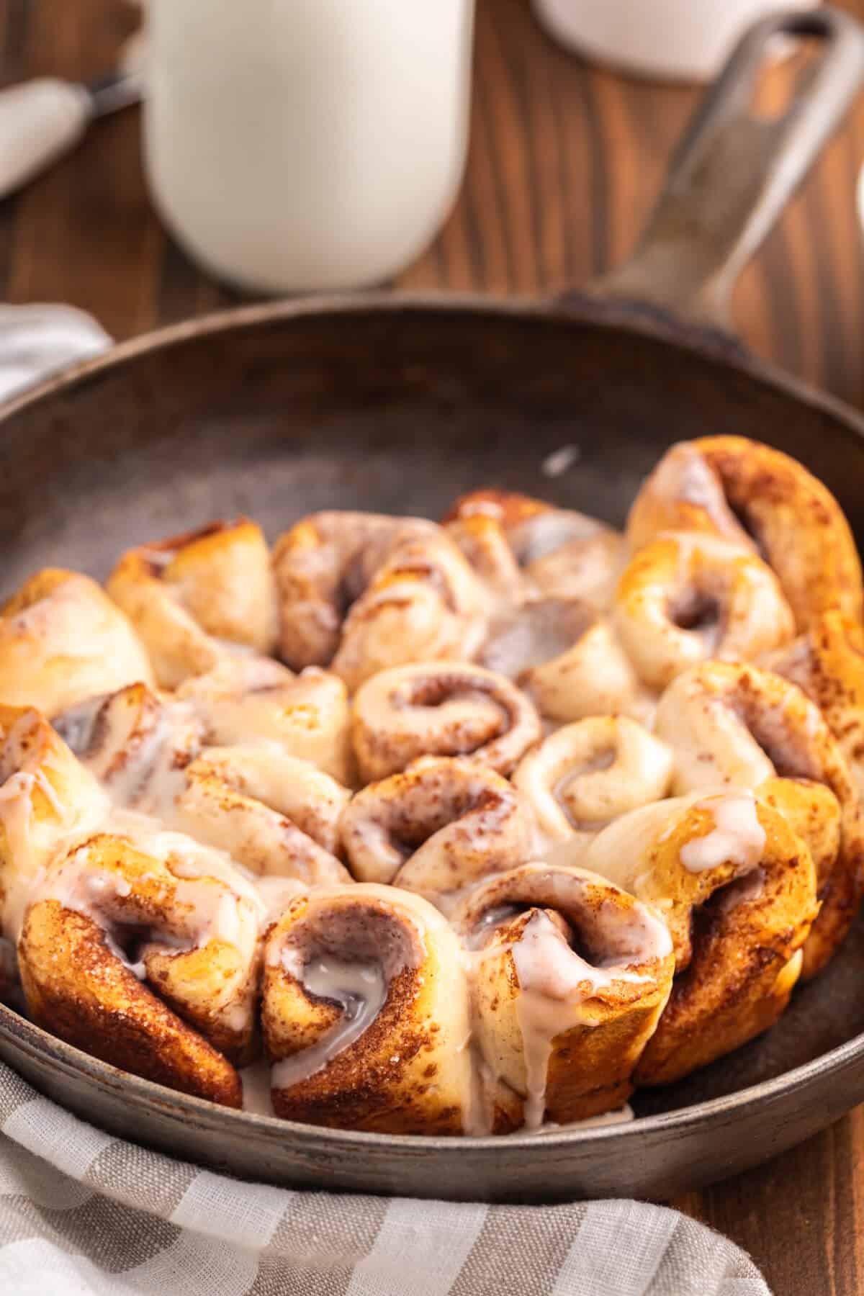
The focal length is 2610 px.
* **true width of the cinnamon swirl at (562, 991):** 3.9cm.
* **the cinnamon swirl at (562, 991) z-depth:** 50.1cm.
